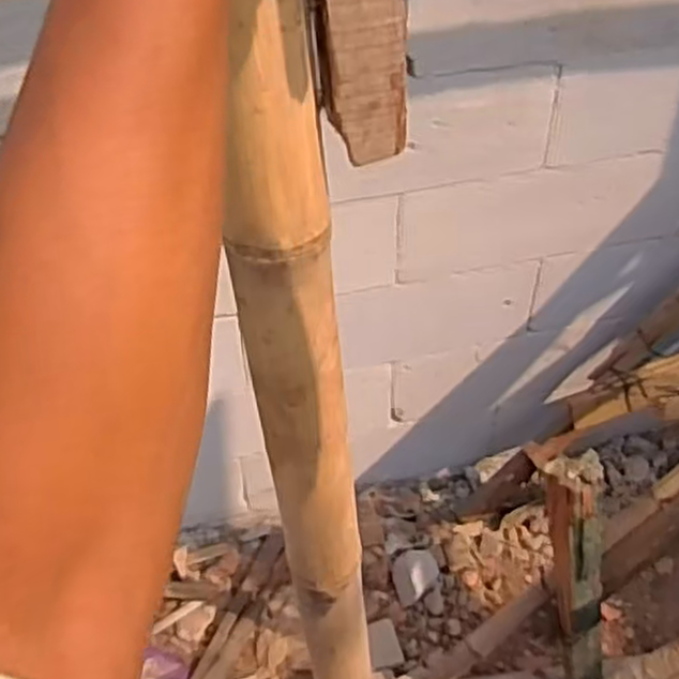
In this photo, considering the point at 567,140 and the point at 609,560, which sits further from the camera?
the point at 567,140

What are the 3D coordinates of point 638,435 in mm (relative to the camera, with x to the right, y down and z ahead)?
(777, 251, 2090)

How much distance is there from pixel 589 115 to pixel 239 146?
1.177 m

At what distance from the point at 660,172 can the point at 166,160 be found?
1.499 m

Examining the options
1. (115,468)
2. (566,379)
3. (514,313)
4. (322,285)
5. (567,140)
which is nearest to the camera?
(115,468)

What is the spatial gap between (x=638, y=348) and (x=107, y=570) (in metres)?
1.612

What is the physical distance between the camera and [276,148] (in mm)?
385

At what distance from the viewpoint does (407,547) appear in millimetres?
1881

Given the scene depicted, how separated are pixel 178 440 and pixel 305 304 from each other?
20.7cm

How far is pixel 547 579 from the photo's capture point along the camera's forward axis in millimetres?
1290

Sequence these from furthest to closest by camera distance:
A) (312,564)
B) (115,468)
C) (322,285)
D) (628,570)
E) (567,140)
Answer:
(567,140) → (628,570) → (312,564) → (322,285) → (115,468)

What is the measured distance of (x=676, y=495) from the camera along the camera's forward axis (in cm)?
119.5

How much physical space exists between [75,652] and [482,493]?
71.93 inches

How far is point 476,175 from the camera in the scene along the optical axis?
56.91 inches

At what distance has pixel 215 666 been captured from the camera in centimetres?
167.3

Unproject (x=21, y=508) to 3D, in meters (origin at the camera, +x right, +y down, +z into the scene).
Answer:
(-0.085, 0.045, 0.217)

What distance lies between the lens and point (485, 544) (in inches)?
74.92

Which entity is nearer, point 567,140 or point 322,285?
point 322,285

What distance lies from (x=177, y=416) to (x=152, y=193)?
66mm

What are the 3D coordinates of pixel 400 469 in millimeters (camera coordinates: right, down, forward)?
(150, 322, 1993)

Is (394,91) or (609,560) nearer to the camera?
(394,91)

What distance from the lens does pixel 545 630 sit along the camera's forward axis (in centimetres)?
131.5

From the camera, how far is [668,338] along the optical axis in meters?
1.672
